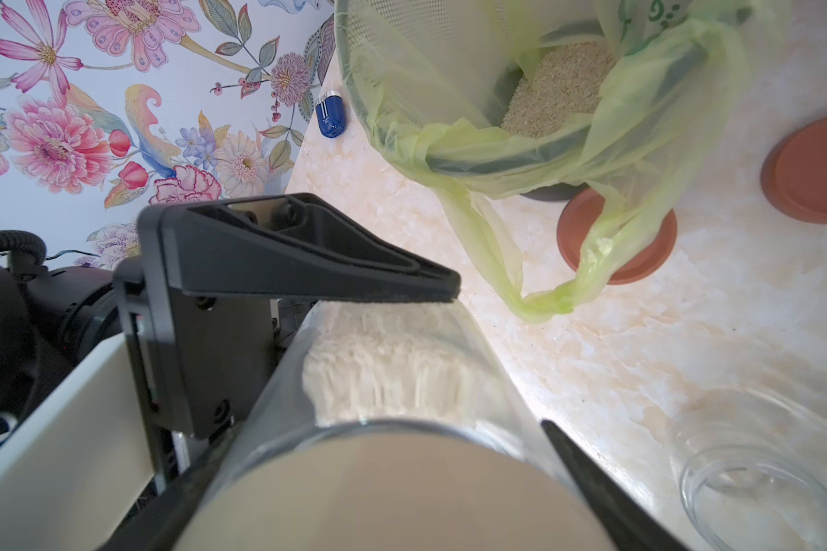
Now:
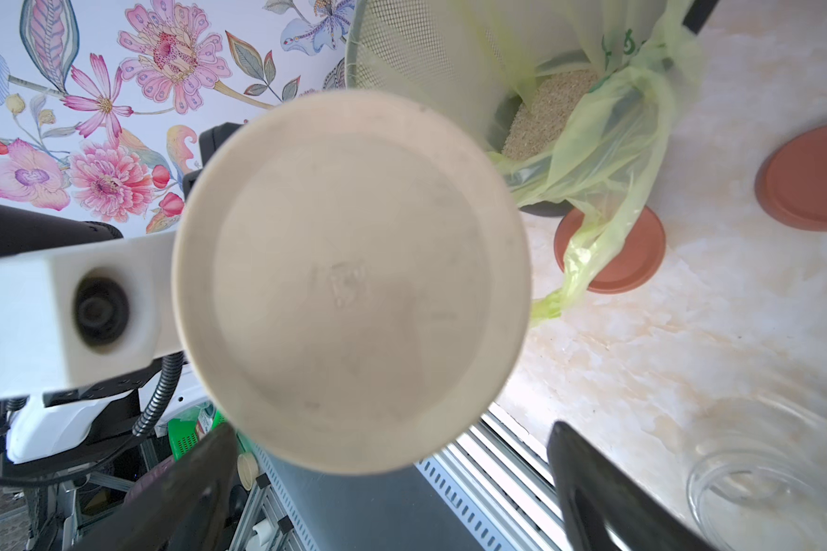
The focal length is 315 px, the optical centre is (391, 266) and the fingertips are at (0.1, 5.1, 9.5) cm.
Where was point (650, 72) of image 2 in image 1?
[721, 25]
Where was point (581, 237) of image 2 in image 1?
[603, 225]
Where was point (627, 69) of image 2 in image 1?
[687, 23]
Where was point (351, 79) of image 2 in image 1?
[341, 31]
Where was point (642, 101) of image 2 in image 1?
[704, 62]
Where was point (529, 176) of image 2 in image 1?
[556, 152]
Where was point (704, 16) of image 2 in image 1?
out of view
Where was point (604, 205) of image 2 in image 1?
[630, 190]
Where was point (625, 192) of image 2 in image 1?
[661, 174]
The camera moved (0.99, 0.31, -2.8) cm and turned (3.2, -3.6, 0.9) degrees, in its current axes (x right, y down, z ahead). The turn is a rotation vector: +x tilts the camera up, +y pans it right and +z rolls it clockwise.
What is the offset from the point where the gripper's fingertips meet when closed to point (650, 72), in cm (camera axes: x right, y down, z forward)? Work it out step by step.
In image 1: (721, 25)
Lens distortion: small
Corrected for the turn = (721, 25) rotated by (-3.2, 3.6, -0.9) degrees = (746, 31)
Parallax in x = 746 - 650 = 96 px
Pixels from centre = 746 - 391 = 355 px
Depth = (focal length · move right - pixels from centre · move ahead) / parallax = (315 · 0.99 - 355 · (-2.8)) / 96 = (311.85 - (-994)) / 96 = 1305.85 / 96 = 13.6 cm
Right of the camera ≈ 11.3 cm
Down from the camera ≈ -7.8 cm
Offset = (right, down, depth) - fingertips = (11.3, -7.8, 13.6) - (0.1, 5.1, 9.5) = (11.2, -12.9, 4.1) cm
Is that point where the fingertips would close? no
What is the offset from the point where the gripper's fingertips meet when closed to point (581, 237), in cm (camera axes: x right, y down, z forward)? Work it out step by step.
In image 1: (603, 225)
Lens distortion: small
Corrected for the turn = (603, 225) rotated by (-3.2, 3.6, -0.9) degrees = (631, 238)
Parallax in x = 631 - 581 = 50 px
Pixels from centre = 631 - 391 = 240 px
Depth = (focal length · move right - pixels from centre · move ahead) / parallax = (315 · 0.99 - 240 · (-2.8)) / 50 = (311.85 - (-672)) / 50 = 983.85 / 50 = 19.7 cm
Right of the camera = (x - centre x) · depth / focal length = (581 - 391) · 19.7 / 315 = 11.9 cm
Down from the camera = (y - centre y) · depth / focal length = (237 - 266) · 19.7 / 315 = -1.8 cm
Offset = (right, down, depth) - fingertips = (11.9, -1.8, 19.7) - (0.1, 5.1, 9.5) = (11.8, -6.9, 10.2) cm
Is that point where the fingertips would close? no
